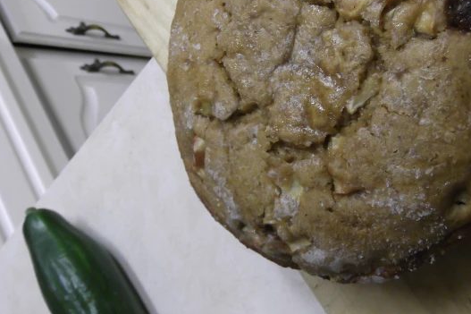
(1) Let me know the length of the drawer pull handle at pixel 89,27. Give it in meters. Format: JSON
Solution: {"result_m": 0.10}
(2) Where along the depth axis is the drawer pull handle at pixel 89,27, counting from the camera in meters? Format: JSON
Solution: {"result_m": 1.30}
